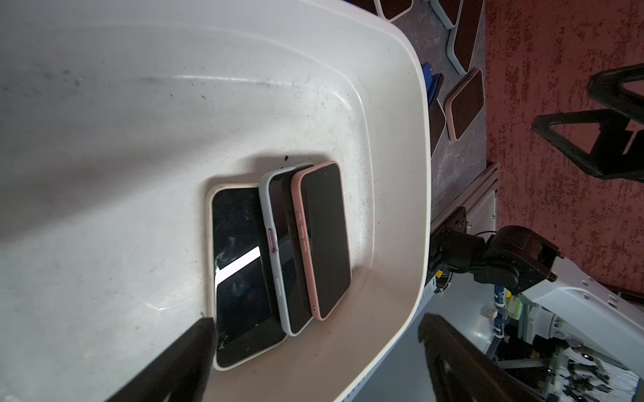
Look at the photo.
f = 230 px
Q1. How long is a straight line from the fingertips to the phone located at (316, 183)?
Options: 29.2 centimetres | 62.7 centimetres | 134.7 centimetres | 13.6 centimetres
A1. 13.6 centimetres

Q2. I need to point straight at the white case located at (265, 198). How much left/right, how much up/down?
Options: right 4.4 centimetres, then up 0.6 centimetres | left 4.4 centimetres, then up 0.6 centimetres
A2. left 4.4 centimetres, then up 0.6 centimetres

Q3. Gripper frame: the pink case located at (296, 182)'s up/down offset from the tool axis?
A3. Up 1.2 centimetres

Q4. Which direction and how far sideways to align the fingertips with the pink case located at (296, 182)?
Options: left 2.1 centimetres | right 2.1 centimetres
A4. left 2.1 centimetres

Q5. What's the depth of the white case located at (265, 198) in this frame?
Options: 37.8 centimetres | 8.8 centimetres | 18.2 centimetres
A5. 18.2 centimetres

